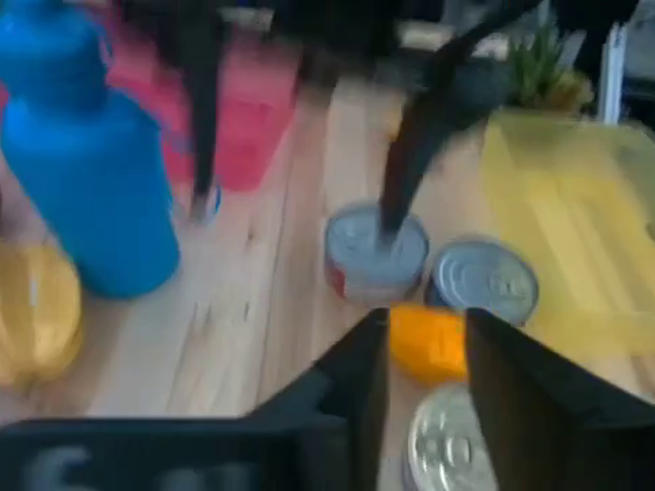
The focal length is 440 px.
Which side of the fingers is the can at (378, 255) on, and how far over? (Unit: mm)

Approximately 22 millimeters left.

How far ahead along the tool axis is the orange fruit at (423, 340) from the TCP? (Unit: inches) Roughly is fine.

Close to 6 inches.

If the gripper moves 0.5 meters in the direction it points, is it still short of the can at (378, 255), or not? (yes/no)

no

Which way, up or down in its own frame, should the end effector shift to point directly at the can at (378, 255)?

The gripper should go down.

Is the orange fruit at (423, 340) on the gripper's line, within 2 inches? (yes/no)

no

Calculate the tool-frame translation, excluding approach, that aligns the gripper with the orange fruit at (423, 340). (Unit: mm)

You'd move 9 millimeters right and 98 millimeters down.

